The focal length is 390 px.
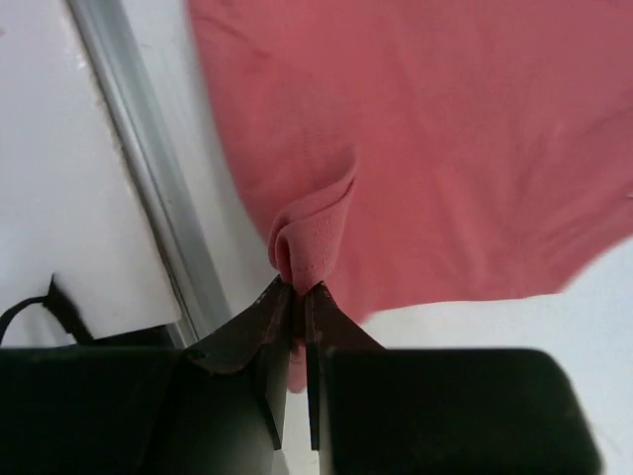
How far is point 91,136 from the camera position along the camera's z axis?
240mm

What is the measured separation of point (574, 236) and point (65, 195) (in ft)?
1.058

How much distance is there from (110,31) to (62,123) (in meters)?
0.063

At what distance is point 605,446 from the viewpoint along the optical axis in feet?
0.946

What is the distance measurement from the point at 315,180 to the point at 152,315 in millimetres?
150

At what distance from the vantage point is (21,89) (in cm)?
23.5

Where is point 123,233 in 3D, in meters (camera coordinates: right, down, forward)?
(-0.129, -0.007, 0.257)

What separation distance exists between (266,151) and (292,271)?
110 millimetres

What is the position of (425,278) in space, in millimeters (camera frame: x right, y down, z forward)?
(69, 22, 244)

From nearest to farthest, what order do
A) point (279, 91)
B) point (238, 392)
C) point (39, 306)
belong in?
point (238, 392), point (279, 91), point (39, 306)

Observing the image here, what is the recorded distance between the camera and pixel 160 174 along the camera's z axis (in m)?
0.253

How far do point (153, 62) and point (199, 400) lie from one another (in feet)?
0.804

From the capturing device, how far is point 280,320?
10.2 cm

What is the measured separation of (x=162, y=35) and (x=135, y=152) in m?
0.072

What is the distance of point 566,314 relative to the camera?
0.865 feet

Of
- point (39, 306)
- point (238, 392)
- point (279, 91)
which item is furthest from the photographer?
point (39, 306)

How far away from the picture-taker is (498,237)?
9.23 inches

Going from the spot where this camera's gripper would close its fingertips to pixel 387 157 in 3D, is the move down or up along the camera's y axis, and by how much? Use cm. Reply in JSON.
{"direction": "up", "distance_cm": 6.6}

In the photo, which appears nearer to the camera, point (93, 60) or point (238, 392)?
point (238, 392)

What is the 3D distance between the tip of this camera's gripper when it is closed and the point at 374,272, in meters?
0.101

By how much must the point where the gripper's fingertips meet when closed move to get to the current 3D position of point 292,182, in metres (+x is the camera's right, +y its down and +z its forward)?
(-0.008, -0.052, 0.074)

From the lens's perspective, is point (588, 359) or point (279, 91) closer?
point (279, 91)

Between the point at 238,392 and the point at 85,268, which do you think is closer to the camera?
the point at 238,392

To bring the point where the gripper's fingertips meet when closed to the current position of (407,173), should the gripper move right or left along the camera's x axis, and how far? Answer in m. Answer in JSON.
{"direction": "right", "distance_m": 0.060}

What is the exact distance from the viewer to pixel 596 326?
0.867 feet

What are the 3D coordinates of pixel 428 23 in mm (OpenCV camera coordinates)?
(60, -117, 204)

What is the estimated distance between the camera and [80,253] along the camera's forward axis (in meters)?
0.263
